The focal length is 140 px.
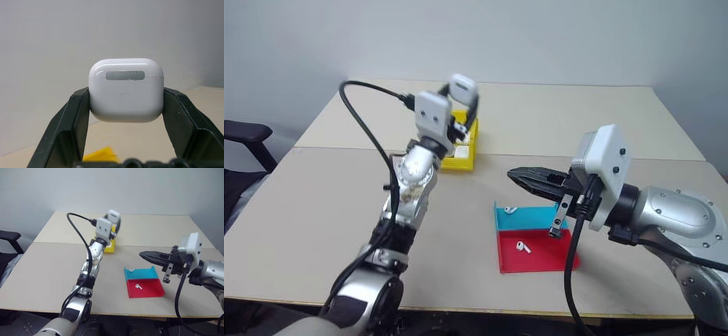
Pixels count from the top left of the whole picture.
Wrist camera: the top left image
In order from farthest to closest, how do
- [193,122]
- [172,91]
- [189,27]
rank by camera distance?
[189,27] > [172,91] > [193,122]

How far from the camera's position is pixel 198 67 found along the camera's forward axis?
774 mm

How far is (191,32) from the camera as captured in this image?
752 mm

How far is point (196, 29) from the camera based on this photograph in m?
0.759

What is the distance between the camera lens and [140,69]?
0.283 ft

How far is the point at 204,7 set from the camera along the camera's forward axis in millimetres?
763

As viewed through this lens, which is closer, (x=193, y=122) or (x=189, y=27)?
(x=193, y=122)

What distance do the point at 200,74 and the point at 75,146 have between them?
0.887m

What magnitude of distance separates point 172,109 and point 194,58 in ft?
2.722

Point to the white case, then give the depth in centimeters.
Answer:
[125, 90], 8.7 centimeters

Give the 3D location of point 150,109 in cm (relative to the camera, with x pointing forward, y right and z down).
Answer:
(8.4, 2.3, 1.5)

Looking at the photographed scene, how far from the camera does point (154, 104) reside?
84 mm

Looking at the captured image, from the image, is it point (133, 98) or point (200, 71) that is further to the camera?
point (200, 71)

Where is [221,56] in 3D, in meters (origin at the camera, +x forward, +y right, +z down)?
(0.823, 0.671, -0.176)

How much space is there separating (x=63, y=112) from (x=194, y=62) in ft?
2.843

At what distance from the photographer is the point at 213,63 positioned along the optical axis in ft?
2.639

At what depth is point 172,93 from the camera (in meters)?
0.079
